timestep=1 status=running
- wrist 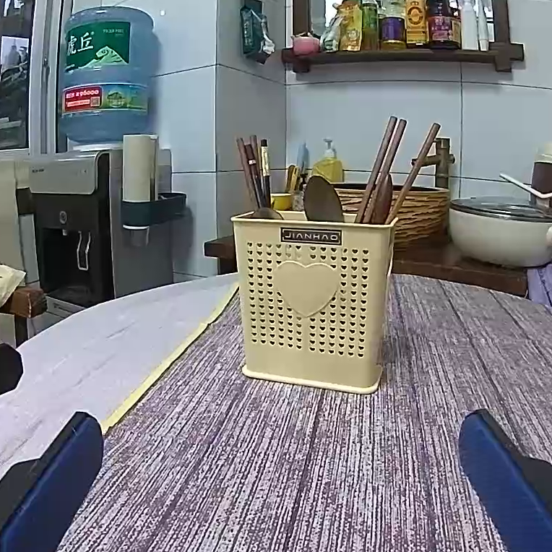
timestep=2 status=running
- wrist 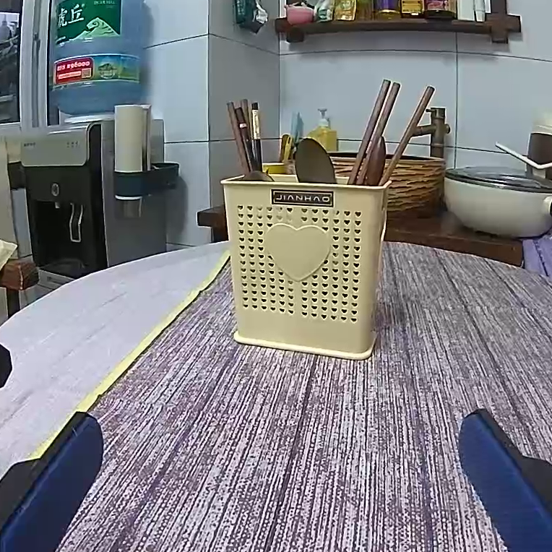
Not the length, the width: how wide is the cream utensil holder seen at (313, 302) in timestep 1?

13.2 centimetres

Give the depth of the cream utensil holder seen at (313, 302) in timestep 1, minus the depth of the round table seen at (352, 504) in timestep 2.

15.9 centimetres

